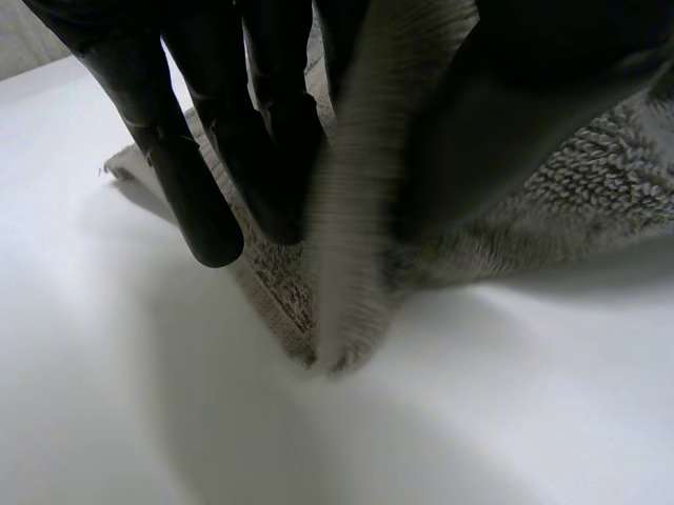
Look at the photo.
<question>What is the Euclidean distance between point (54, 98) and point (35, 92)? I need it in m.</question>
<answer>0.046</answer>
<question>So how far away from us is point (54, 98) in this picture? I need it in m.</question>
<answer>0.413</answer>
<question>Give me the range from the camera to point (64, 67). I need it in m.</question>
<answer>0.486</answer>
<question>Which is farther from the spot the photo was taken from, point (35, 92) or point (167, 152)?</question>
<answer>point (35, 92)</answer>
